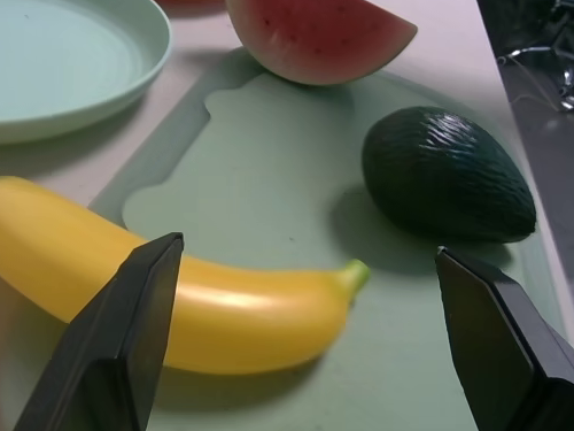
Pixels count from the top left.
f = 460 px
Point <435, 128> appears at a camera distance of 21 centimetres.
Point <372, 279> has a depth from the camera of 20 centimetres.
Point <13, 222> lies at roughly 14 centimetres from the camera.
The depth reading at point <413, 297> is 20 centimetres.
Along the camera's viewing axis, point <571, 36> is 237 centimetres out.
